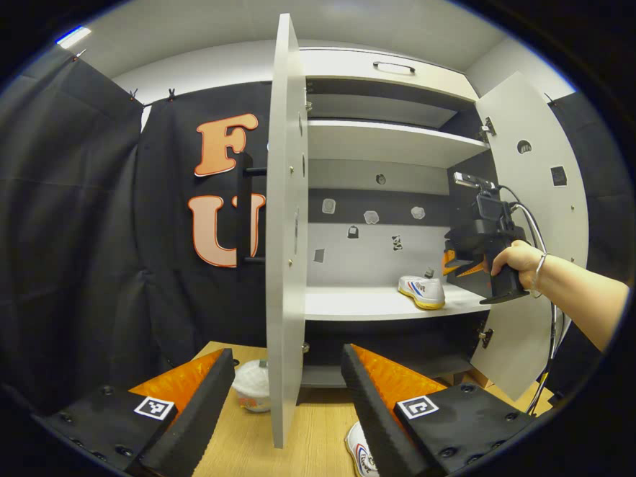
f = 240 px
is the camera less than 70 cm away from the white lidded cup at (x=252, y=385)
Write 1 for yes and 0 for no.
1

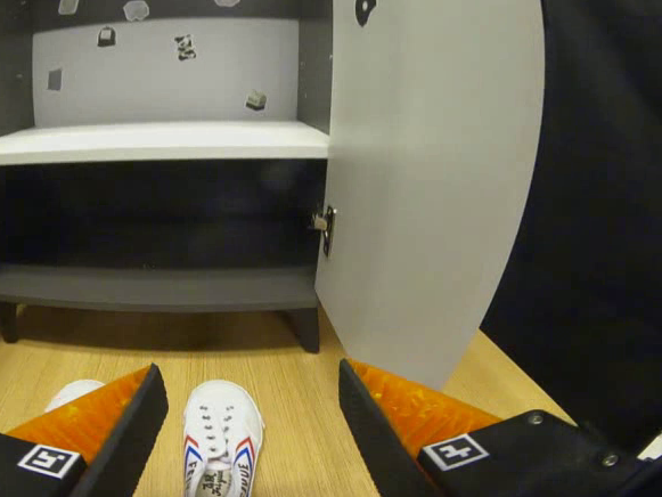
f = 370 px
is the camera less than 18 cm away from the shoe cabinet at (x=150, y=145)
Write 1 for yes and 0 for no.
0

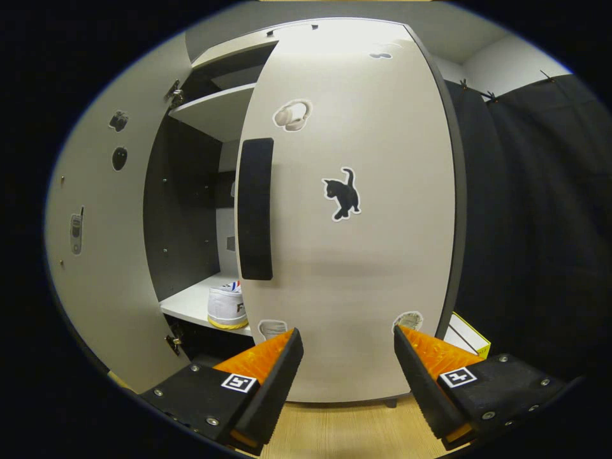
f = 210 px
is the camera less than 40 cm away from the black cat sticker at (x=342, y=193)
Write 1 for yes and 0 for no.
1

